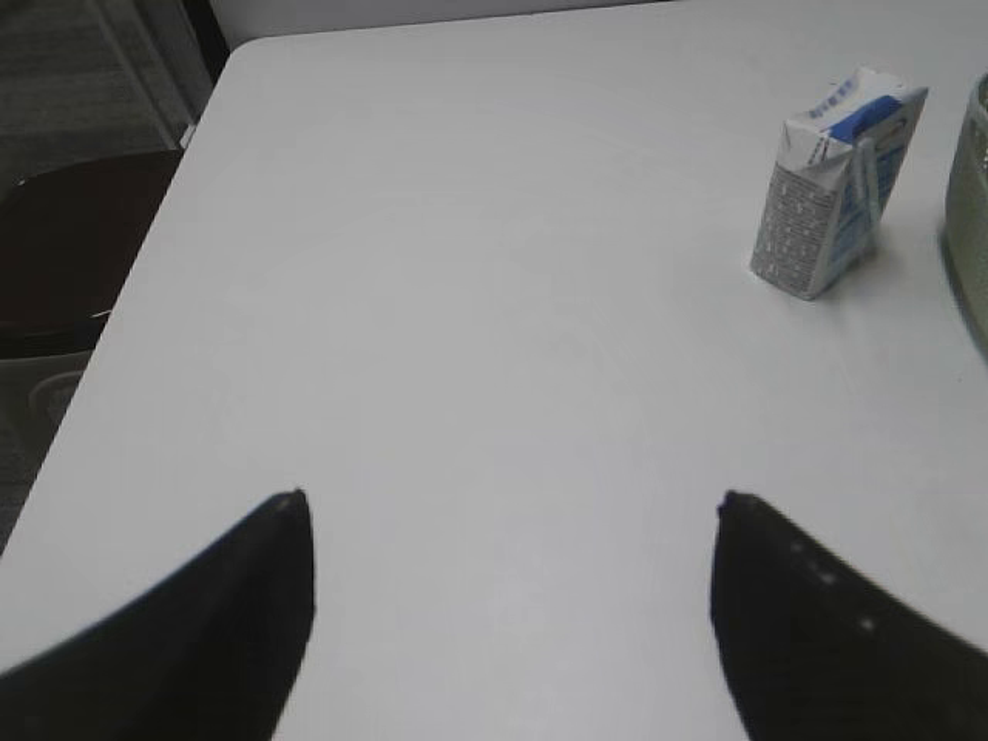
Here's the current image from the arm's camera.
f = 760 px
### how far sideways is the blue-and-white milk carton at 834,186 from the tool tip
15.3 centimeters to the right

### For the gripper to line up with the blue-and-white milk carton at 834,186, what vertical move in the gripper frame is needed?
1.9 centimeters up

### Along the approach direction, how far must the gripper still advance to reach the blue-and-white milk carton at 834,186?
26.0 centimeters

